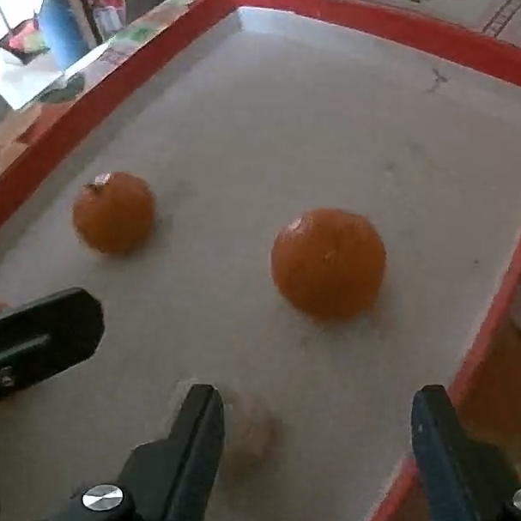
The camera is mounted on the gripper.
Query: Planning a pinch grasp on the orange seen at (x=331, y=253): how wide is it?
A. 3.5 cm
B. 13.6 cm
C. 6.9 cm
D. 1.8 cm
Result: A. 3.5 cm
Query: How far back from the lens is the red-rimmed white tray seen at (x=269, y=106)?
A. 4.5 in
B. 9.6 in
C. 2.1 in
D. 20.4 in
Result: B. 9.6 in
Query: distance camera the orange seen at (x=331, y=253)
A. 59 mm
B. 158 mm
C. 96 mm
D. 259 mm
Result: B. 158 mm
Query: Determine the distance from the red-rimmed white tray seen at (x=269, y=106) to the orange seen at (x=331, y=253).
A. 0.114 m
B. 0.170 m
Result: A. 0.114 m
